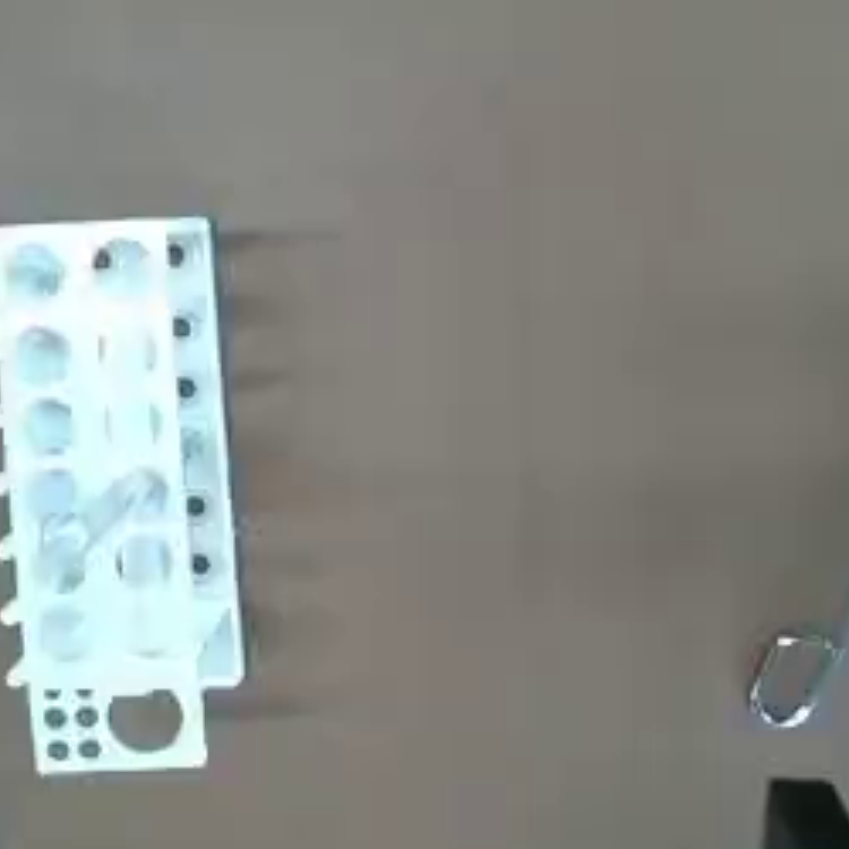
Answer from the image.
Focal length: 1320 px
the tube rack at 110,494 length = 22.0 cm
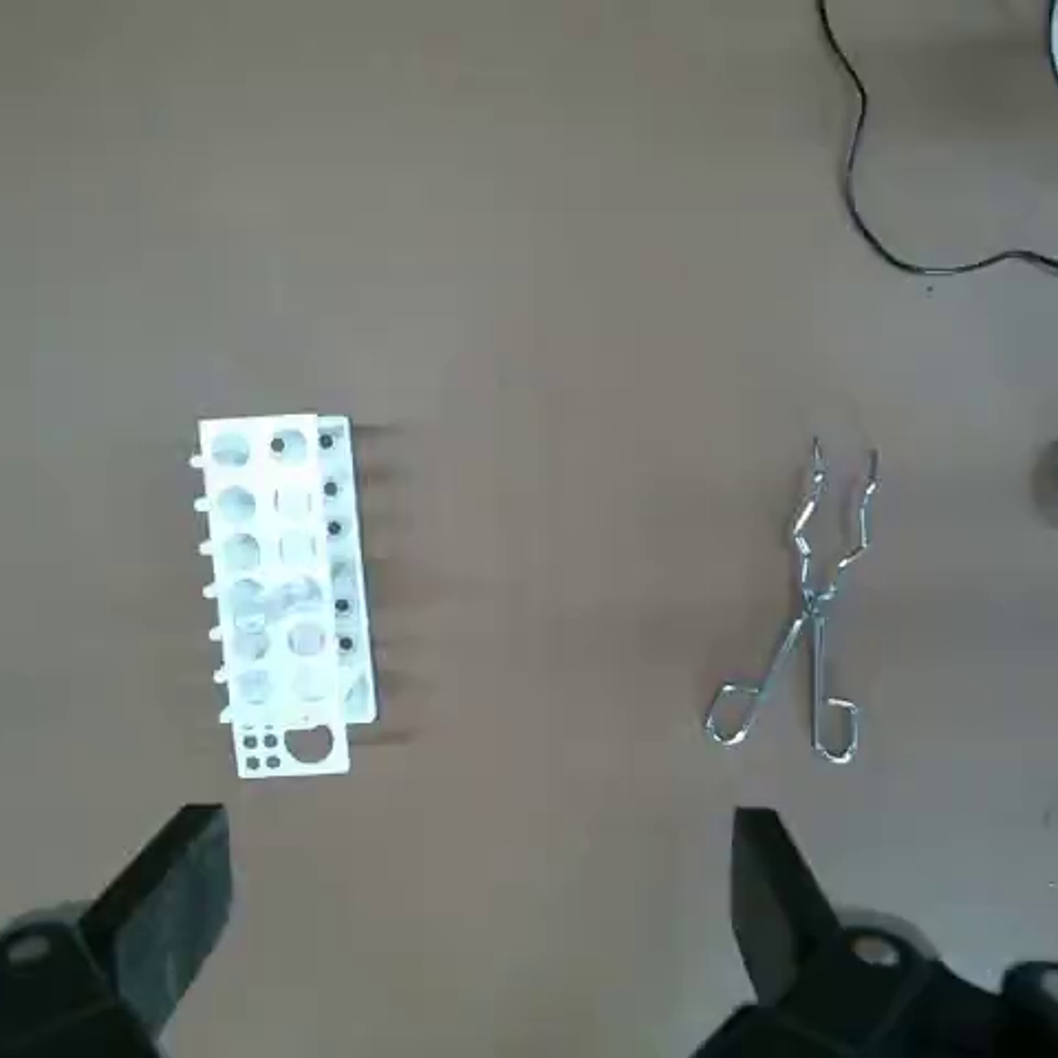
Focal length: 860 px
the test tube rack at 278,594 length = 21.9 cm
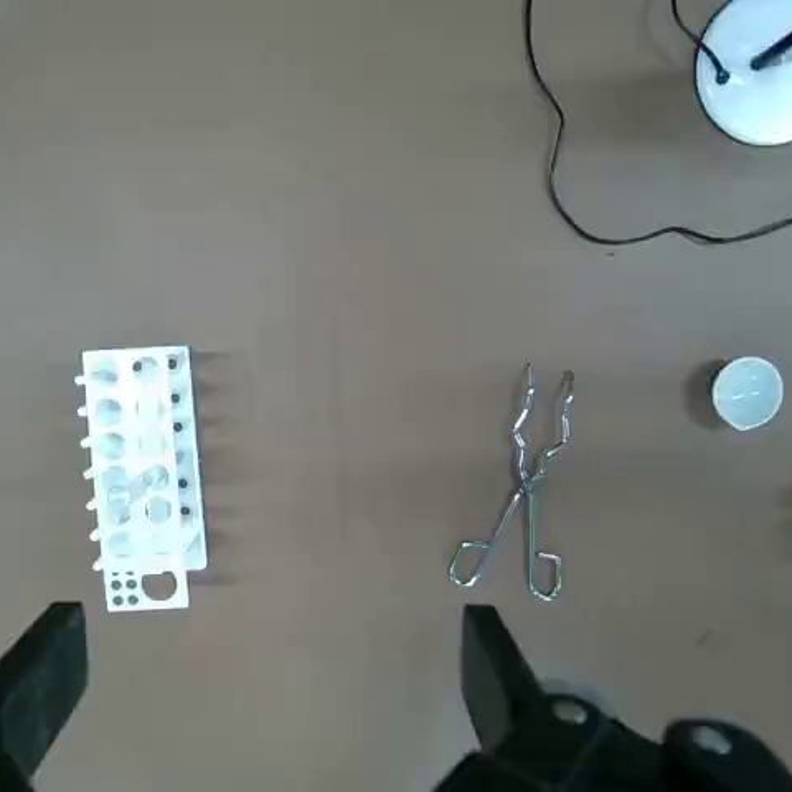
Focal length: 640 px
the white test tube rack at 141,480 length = 21.9 cm
